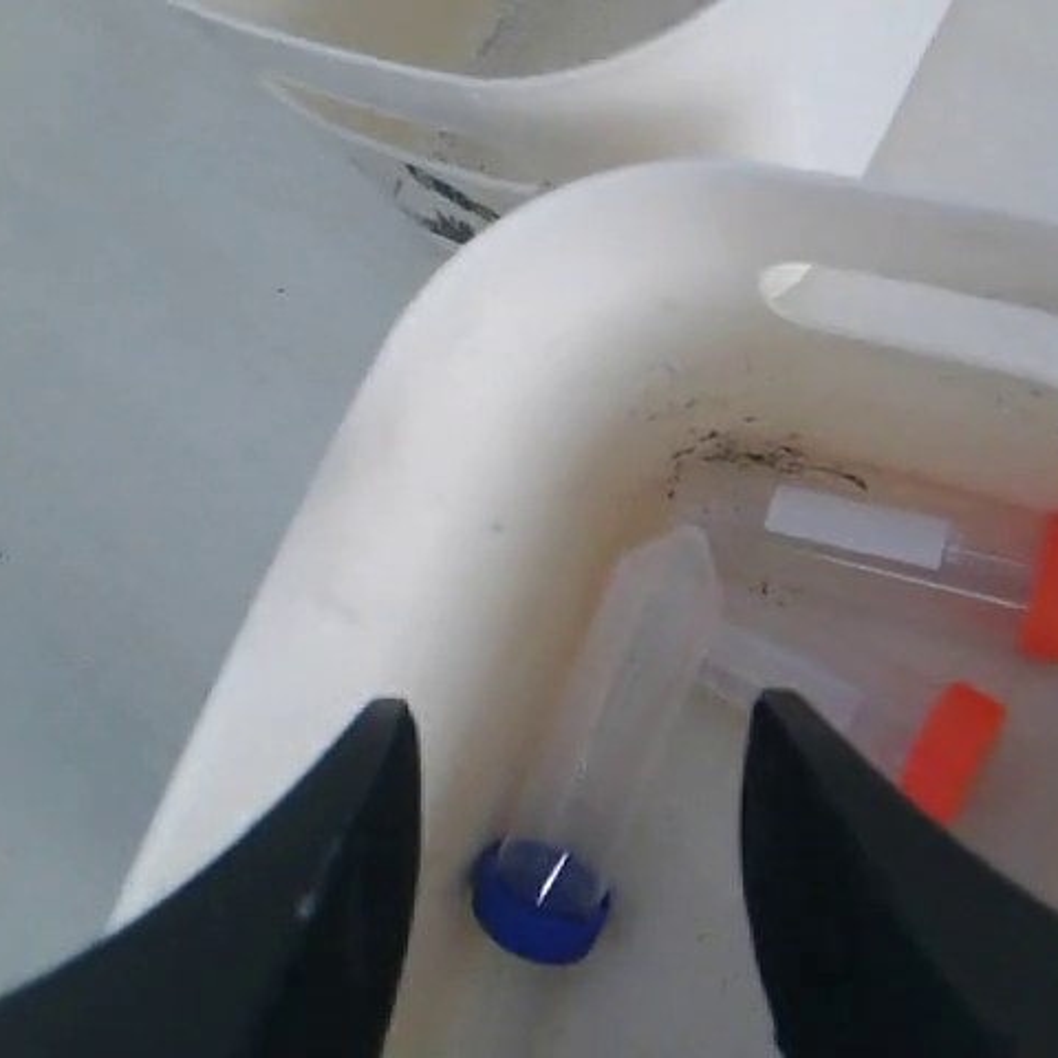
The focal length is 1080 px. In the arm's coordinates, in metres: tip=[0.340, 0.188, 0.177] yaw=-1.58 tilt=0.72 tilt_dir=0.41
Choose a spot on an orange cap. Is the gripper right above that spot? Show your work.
Orange cap: pixel (953, 748)
Where the gripper would land: (801, 798)
Gap right in the picture ≈ 0.039 m
Gap up in the picture ≈ 0.011 m
Picture right, in the arm's axes = (cos(yaw), sin(yaw)) = (cos(-1.58), sin(-1.58)) = (-0.009, -1.000)
Picture up, in the arm's axes = (-sin(yaw), cos(yaw)) = (1.000, -0.009)
Move = gap right × picture right + gap up × picture up = 0.039 × (-0.009, -1.000) + 0.011 × (1.000, -0.009) = (0.011, -0.039) m
Target = tip + move = (0.340, 0.188) + (0.011, -0.039) = (0.351, 0.149) m
Distance to move = √(0.011² + (-0.039)²) = 0.041 m
Lined up (within 0.02 m)? 0.041 ≥ 0.02, so no
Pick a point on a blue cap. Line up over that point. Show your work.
Blue cap: pixel (552, 931)
Where the gripper would land: (801, 798)
Gap right in the picture ≈ -0.060 m
Gap up in the picture ≈ -0.034 m
Picture right, in the arm's axes = (cos(yaw), sin(yaw)) = (cos(-1.58), sin(-1.58)) = (-0.009, -1.000)
Picture up, in the arm's axes = (-sin(yaw), cos(yaw)) = (1.000, -0.009)
Move = gap right × picture right + gap up × picture up = -0.060 × (-0.009, -1.000) + (-0.034) × (1.000, -0.009) = (-0.033, 0.060) m
Target = tip + move = (0.340, 0.188) + (-0.033, 0.060) = (0.307, 0.248) m
Distance to move = √((-0.033)² + 0.060²) = 0.068 m
Lined up already (within 0.02 m)? 0.068 ≥ 0.02, so no
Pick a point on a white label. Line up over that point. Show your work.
White label: pixel (909, 538)
Where the gripper would land: (801, 798)
Gap right in the picture ≈ 0.032 m
Gap up in the picture ≈ 0.065 m
Picture right, in the arm's axes = (cos(yaw), sin(yaw)) = (cos(-1.58), sin(-1.58)) = (-0.009, -1.000)
Picture up, in the arm's axes = (-sin(yaw), cos(yaw)) = (1.000, -0.009)
Move = gap right × picture right + gap up × picture up = 0.032 × (-0.009, -1.000) + 0.065 × (1.000, -0.009) = (0.065, -0.033) m
Target = tip + move = (0.340, 0.188) + (0.065, -0.033) = (0.405, 0.155) m
Distance to move = √(0.065² + (-0.033)²) = 0.073 m
Lined up already (within 0.02 m)? 0.073 ≥ 0.02, so no
